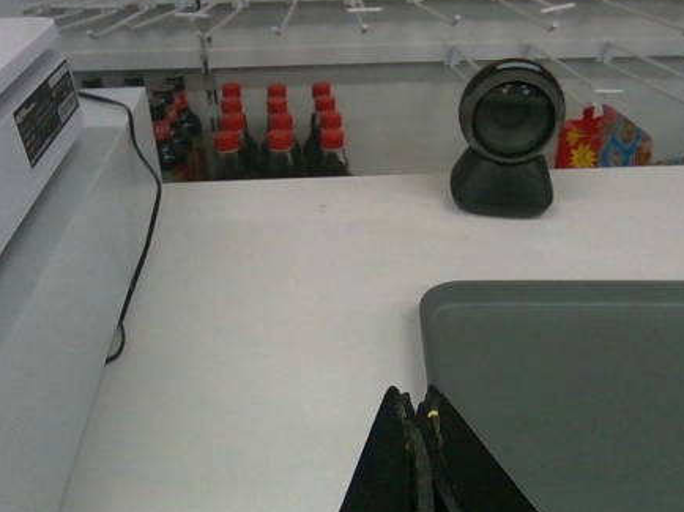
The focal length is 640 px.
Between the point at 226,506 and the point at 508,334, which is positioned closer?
the point at 226,506

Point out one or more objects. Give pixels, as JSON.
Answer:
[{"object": "tray", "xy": [653, 411]}]

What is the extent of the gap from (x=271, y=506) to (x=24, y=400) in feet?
0.446

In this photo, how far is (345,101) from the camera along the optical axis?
3.491 ft

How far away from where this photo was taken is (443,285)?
1.550 feet

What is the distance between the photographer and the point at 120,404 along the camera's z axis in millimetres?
399

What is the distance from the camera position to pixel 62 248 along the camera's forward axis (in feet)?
1.150

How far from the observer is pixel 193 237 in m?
0.564

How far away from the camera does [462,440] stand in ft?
0.271

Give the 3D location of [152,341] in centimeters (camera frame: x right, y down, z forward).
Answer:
(-13.3, 6.0, 44.9)

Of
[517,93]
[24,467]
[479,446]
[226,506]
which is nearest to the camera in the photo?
[479,446]

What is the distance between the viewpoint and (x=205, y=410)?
1.295 feet

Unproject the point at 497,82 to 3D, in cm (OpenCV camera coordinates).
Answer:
(13.2, -14.8, 54.3)

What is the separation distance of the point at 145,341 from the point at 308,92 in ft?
2.180

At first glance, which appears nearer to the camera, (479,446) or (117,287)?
(479,446)

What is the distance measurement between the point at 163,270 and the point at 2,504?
27.5 cm

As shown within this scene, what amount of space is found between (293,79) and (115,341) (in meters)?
0.687

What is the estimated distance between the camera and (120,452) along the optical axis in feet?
1.203
